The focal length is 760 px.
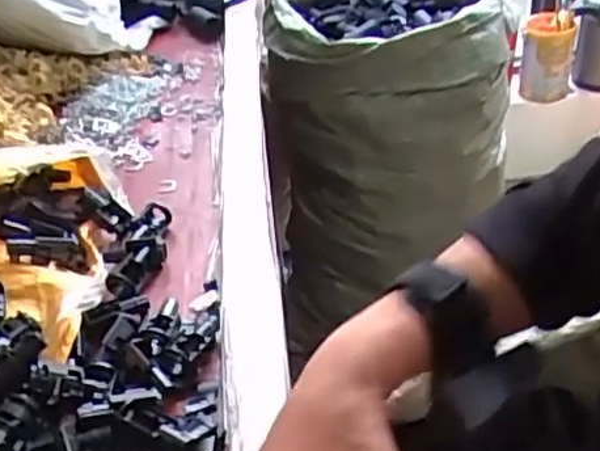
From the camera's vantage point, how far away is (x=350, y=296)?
139.3 cm

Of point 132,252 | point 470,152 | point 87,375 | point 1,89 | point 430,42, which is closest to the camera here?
point 87,375

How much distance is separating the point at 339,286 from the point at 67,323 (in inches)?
32.97

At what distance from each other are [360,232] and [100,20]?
1.678 feet

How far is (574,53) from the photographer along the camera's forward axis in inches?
68.37

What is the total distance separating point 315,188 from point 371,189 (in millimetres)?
165

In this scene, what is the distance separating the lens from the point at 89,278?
63.7 cm

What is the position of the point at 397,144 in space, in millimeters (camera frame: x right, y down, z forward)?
(145, -119, 1130)

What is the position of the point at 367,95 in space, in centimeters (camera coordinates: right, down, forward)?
(9.7, -18.4, 109.2)

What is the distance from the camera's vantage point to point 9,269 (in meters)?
0.627

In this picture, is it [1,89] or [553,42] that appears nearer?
[1,89]

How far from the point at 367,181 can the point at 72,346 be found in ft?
2.239

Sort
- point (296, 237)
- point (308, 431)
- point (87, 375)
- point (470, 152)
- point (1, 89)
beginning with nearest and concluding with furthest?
point (308, 431) → point (87, 375) → point (1, 89) → point (470, 152) → point (296, 237)

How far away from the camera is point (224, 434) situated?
0.487 metres

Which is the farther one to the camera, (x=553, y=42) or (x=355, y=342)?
(x=553, y=42)

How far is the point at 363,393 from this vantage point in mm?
354

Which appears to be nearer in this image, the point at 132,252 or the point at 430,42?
the point at 132,252

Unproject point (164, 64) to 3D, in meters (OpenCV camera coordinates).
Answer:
(-0.177, -0.210, 1.032)

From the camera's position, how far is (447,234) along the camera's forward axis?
1226 mm

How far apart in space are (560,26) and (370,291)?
81.4 centimetres

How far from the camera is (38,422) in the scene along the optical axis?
1.635 ft

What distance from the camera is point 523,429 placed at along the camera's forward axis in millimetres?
802

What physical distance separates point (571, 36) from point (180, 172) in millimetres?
1240
